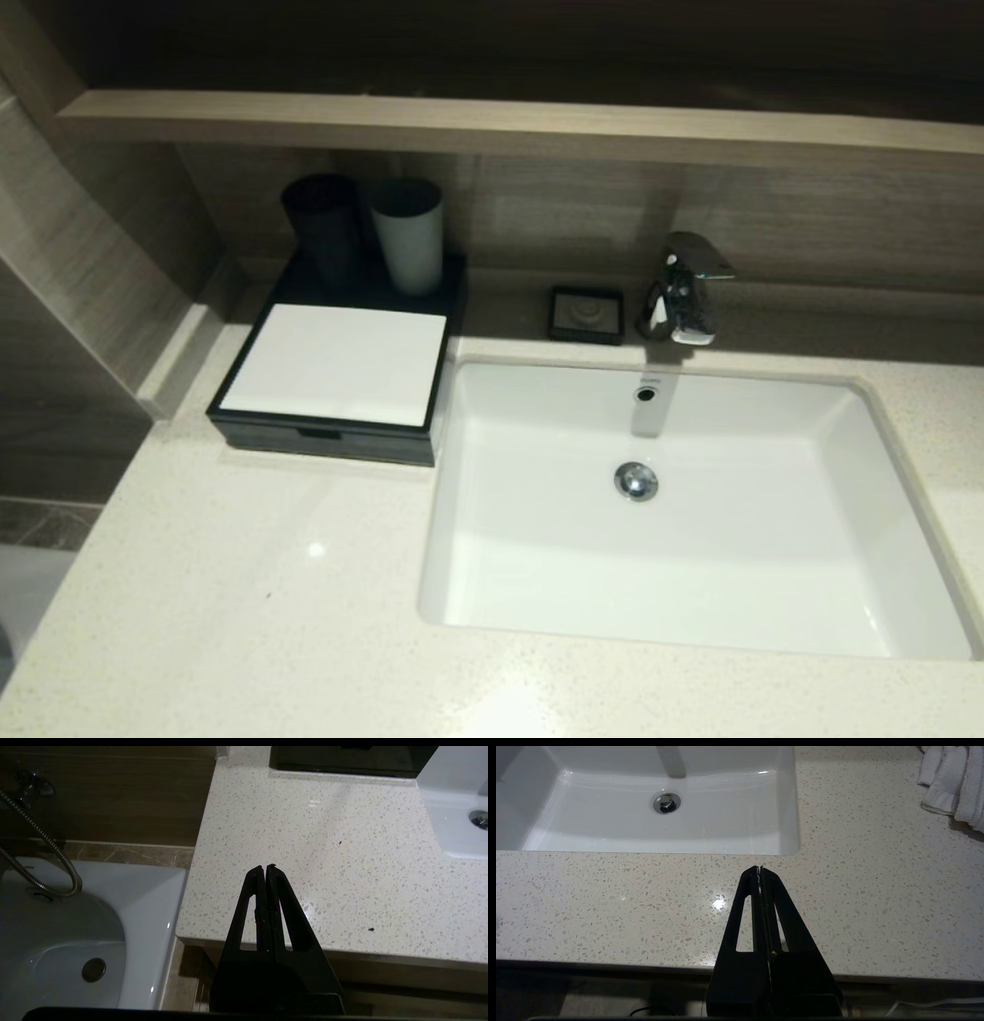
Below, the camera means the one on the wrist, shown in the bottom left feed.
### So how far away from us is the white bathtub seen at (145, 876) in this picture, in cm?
It's about 57.1 centimeters away.

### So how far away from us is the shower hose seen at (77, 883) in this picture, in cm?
It's about 53.7 centimeters away.

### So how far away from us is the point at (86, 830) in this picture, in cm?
It's about 61.1 centimeters away.

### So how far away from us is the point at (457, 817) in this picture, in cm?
It's about 50.3 centimeters away.

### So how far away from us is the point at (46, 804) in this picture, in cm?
It's about 54.2 centimeters away.

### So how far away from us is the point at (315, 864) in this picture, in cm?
It's about 30.7 centimeters away.

